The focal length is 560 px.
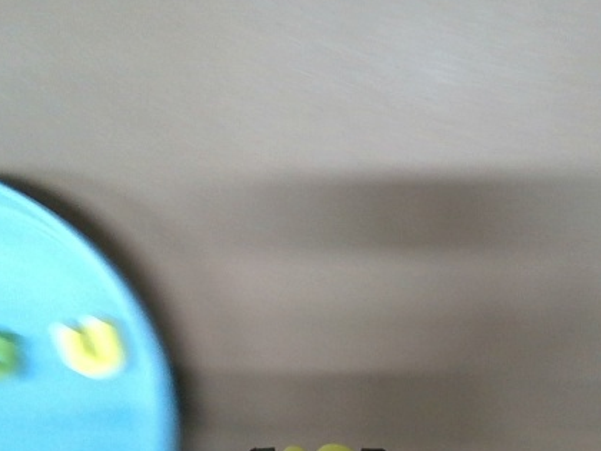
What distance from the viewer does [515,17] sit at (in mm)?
196

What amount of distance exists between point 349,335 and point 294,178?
6.9cm

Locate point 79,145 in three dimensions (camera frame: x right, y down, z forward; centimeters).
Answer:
(-9.0, -3.2, 24.0)

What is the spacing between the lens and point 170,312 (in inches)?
9.62

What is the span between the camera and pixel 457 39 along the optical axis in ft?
0.660

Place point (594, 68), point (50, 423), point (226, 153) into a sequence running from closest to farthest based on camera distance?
1. point (594, 68)
2. point (226, 153)
3. point (50, 423)

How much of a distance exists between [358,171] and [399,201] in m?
0.020

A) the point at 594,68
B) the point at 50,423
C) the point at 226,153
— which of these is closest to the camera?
the point at 594,68

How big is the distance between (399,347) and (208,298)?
0.084 m

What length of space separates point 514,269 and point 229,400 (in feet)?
0.443

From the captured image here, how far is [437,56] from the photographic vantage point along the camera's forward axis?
0.204 m

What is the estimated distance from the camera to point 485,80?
201 millimetres

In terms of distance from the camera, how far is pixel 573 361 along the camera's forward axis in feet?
0.690

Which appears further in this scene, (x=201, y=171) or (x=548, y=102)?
(x=201, y=171)

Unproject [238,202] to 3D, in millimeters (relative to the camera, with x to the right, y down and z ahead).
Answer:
(-25, -9, 230)

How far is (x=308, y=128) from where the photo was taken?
21.9 centimetres

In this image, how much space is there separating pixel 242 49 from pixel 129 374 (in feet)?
0.471

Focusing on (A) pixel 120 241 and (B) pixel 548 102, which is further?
(A) pixel 120 241

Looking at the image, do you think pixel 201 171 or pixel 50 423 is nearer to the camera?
pixel 201 171

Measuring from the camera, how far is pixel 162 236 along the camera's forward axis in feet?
0.785

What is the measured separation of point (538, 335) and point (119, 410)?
0.602 feet

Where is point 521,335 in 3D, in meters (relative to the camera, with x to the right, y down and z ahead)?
(0.089, 0.044, 0.213)

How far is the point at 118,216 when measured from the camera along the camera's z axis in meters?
0.242
